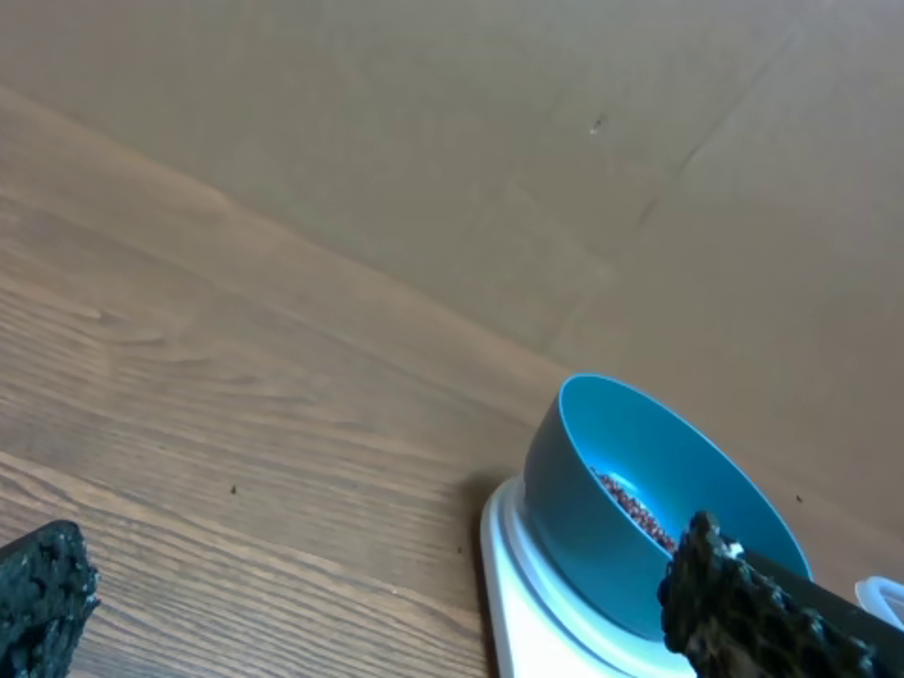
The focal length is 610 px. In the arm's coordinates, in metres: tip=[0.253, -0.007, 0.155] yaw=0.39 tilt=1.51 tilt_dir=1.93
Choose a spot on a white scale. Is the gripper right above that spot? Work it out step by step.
White scale: pixel (560, 639)
Going straight down, the gripper lands: below the image
Error right in the image: about 0.182 m
Error up in the image: about 0.128 m
Image right, in the arm's axes = (cos(yaw), sin(yaw)) = (cos(0.39), sin(0.39)) = (0.925, 0.380)
Image up, in the arm's axes = (-sin(yaw), cos(yaw)) = (-0.380, 0.925)
Move = error right * image right + error up * image up = 0.182 * (0.925, 0.380) + 0.128 * (-0.380, 0.925) = (0.120, 0.188) m
Target = tip + move = (0.253, -0.007) + (0.120, 0.188) = (0.373, 0.181) m
Length of the move = sqrt(0.120^2 + 0.188^2) = 0.223 m
Lined up (within 0.02 m)? 0.223 >= 0.02, so no
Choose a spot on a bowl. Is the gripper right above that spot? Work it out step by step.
Bowl: pixel (609, 432)
Going straight down, the gripper lands: below the image
Error right in the image: about 0.225 m
Error up in the image: about 0.269 m
Image right, in the arm's axes = (cos(yaw), sin(yaw)) = (cos(0.39), sin(0.39)) = (0.925, 0.380)
Image up, in the arm's axes = (-sin(yaw), cos(yaw)) = (-0.380, 0.925)
Move = error right * image right + error up * image up = 0.225 * (0.925, 0.380) + 0.269 * (-0.380, 0.925) = (0.106, 0.334) m
Target = tip + move = (0.253, -0.007) + (0.106, 0.334) = (0.359, 0.327) m
Length of the move = sqrt(0.106^2 + 0.334^2) = 0.350 m
Lined up (within 0.02 m)? 0.350 >= 0.02, so no
